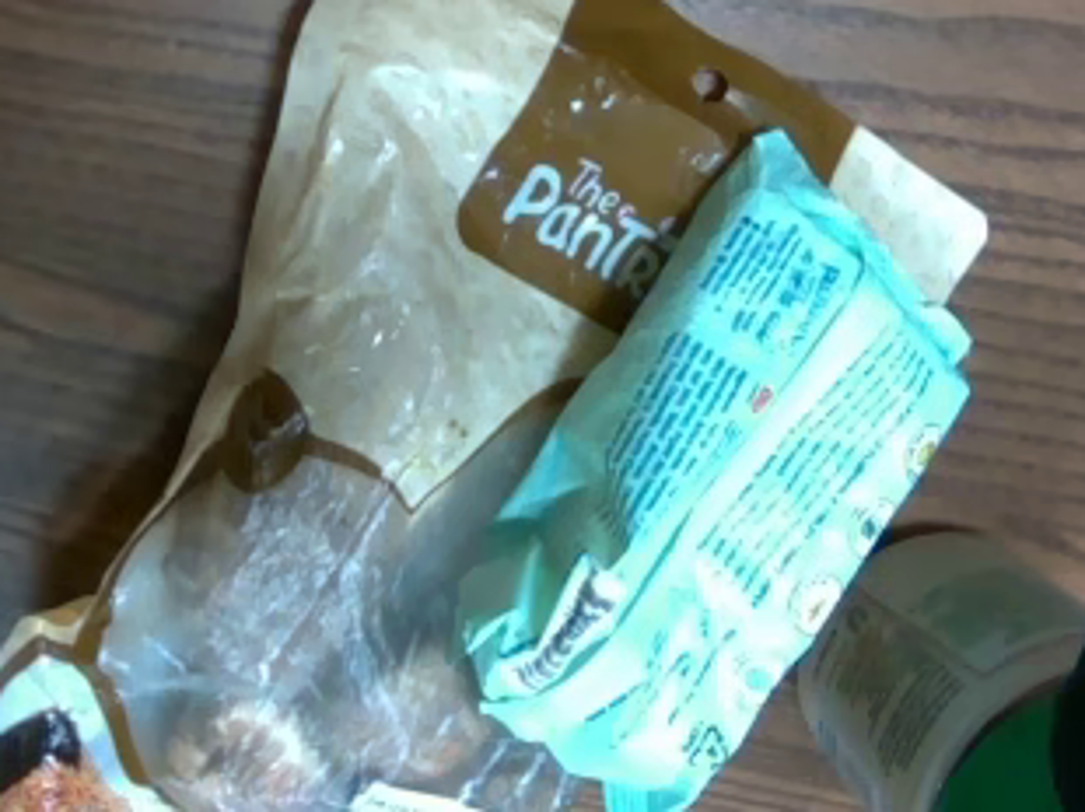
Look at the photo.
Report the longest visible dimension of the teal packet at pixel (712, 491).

Approx. 0.117m.

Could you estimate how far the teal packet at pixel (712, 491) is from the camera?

Approx. 0.214m.

